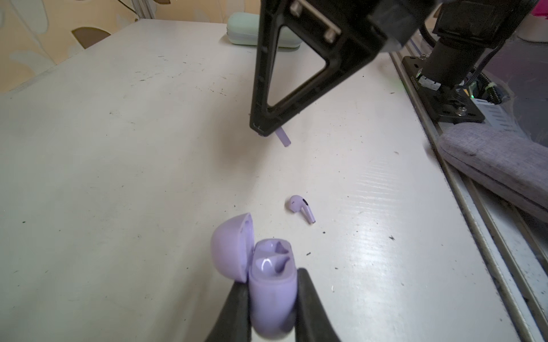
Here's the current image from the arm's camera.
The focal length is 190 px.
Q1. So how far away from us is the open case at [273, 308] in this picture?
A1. 7.1 cm

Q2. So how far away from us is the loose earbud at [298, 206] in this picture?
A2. 19.6 cm

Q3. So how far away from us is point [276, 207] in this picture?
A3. 20.4 cm

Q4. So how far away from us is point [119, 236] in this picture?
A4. 18.5 cm

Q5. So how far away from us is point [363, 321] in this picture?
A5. 14.7 cm

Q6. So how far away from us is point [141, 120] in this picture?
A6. 29.2 cm

